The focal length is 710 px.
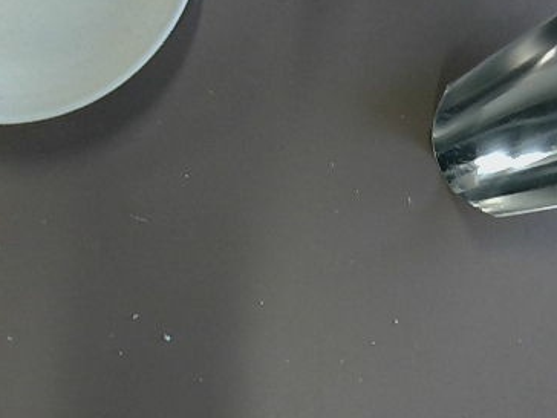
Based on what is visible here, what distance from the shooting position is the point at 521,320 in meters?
0.359

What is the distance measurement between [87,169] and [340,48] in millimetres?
144

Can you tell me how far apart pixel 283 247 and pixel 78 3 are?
0.163 m

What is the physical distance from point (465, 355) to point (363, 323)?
0.184ft

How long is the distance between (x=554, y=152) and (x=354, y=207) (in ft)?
0.339

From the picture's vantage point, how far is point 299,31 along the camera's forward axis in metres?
0.367

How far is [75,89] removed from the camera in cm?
36.0

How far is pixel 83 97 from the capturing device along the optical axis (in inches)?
13.92

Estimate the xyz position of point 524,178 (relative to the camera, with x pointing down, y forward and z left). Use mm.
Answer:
(-15, 342, -122)

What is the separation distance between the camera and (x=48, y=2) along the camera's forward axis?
1.230 feet

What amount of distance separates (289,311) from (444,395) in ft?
0.301

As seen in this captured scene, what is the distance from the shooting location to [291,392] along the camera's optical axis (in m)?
0.365

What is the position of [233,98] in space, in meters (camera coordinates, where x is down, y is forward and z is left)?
(-0.057, 0.369, 0.023)

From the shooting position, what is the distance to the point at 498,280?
360mm

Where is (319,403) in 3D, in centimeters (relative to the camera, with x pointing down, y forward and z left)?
(10.1, 36.4, -2.1)

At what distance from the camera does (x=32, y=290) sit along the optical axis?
1.223ft

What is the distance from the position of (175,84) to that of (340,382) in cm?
17.5

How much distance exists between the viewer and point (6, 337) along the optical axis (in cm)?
37.3
